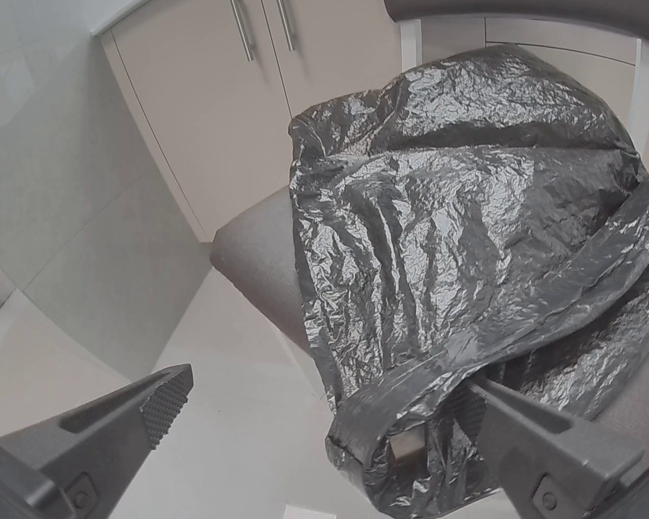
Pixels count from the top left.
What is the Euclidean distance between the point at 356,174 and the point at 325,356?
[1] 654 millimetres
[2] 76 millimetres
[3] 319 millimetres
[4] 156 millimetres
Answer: 4
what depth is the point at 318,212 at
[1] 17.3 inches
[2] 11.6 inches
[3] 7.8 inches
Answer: 3
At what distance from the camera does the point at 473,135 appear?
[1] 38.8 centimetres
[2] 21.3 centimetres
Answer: 2
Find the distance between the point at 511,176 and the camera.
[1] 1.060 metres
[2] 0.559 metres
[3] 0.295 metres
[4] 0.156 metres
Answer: 4
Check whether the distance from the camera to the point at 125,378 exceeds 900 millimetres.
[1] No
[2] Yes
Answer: 1
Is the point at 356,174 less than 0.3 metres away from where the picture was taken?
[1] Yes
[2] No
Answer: 1
